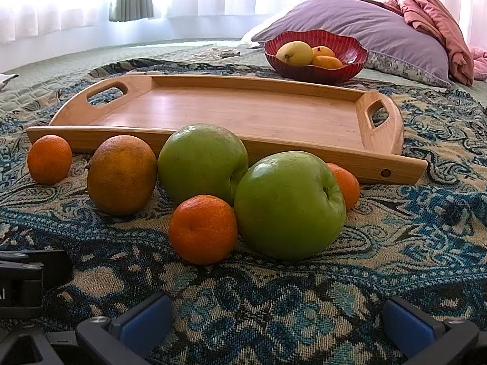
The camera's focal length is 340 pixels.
Would the small orange at <50, 158> have to move leftward in the image to sit directly above or below the mandarin at <203, 228>?
no
If a gradient fades the image to black at its bottom edge, which of the green apple at <203, 169> or the mandarin at <203, 228> would be dimmed more?
the mandarin
In the image, which direction should the mandarin at <203, 228> be nudged to increase its distance from the small orange at <50, 158>, right or left?
right
